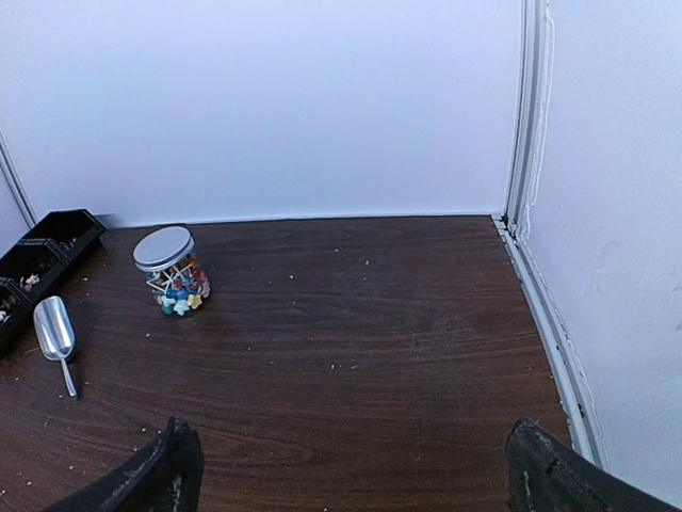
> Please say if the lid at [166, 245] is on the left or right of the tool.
The lid at [166, 245]? left.
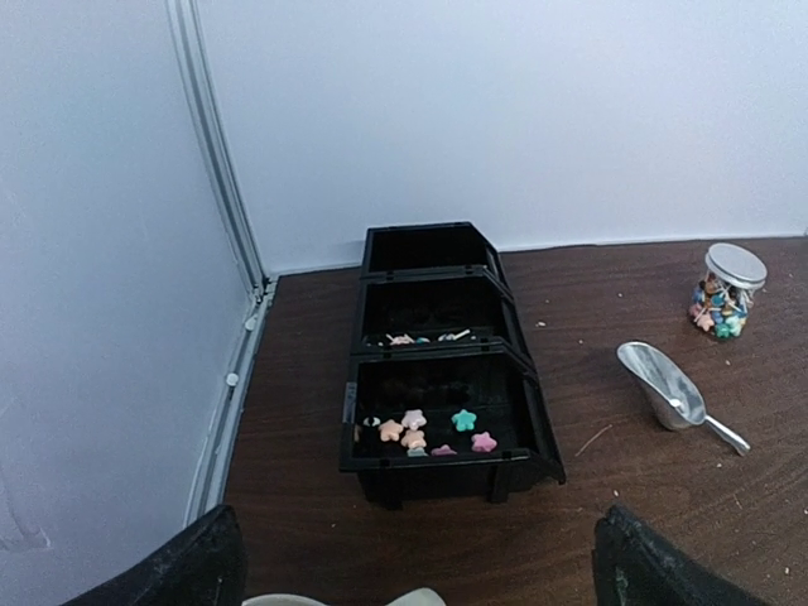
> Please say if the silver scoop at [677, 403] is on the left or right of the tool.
The silver scoop at [677, 403]? right.
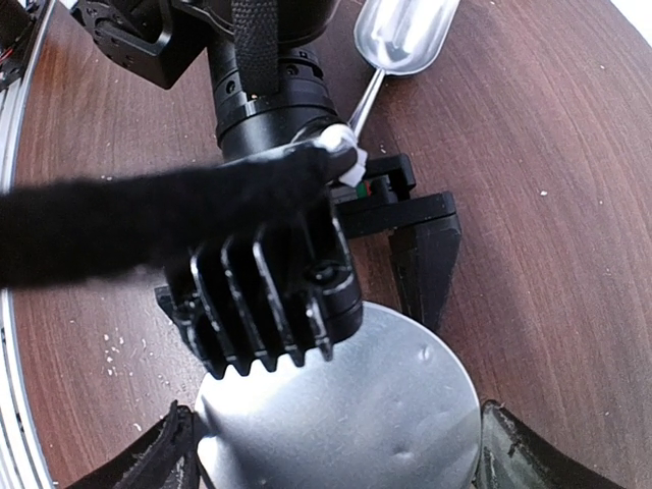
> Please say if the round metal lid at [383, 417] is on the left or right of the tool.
The round metal lid at [383, 417]? right.
